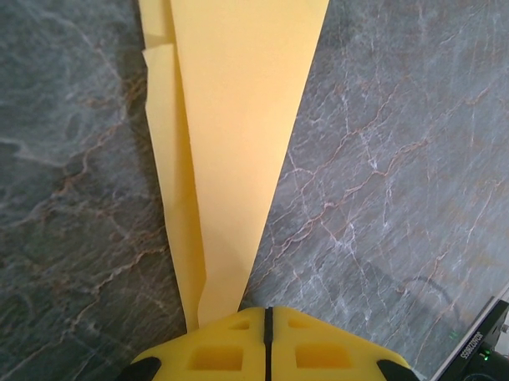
Input: Determine how far the end effector tips are from the paper at <244, 53>.
Output: around 7.0cm
